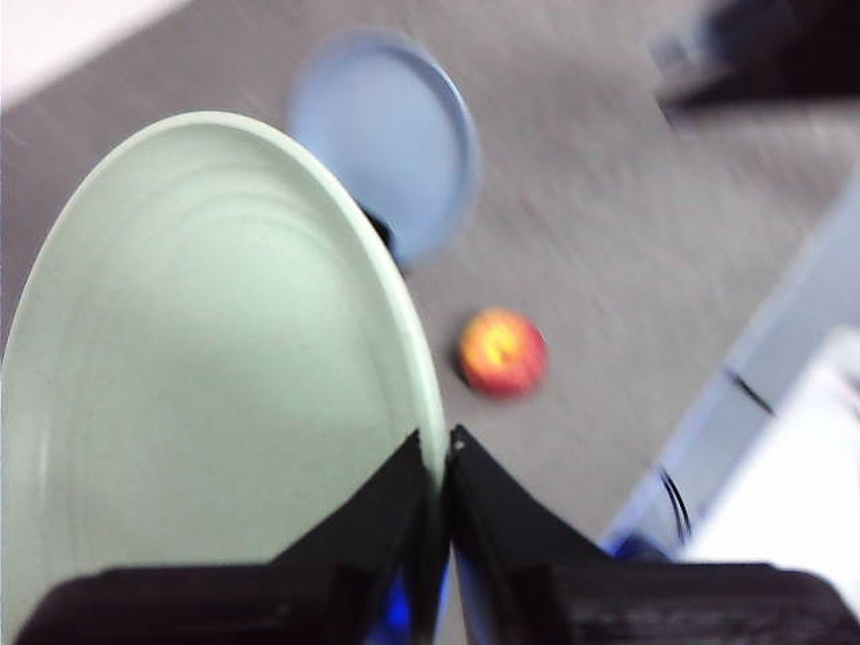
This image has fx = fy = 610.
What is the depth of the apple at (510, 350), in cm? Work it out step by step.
Real size ≈ 7.3 cm
Edge pixels: (459, 359), (544, 345)
Size in pixels = sqrt((544 - 459)^2 + (359 - 345)^2) = 86 px
Distance = focal length * real size / size in pixels = 610 * 7.3 / 86 = 51.8 cm
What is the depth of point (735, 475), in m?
0.54
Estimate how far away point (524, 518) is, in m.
0.09
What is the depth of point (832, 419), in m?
0.55
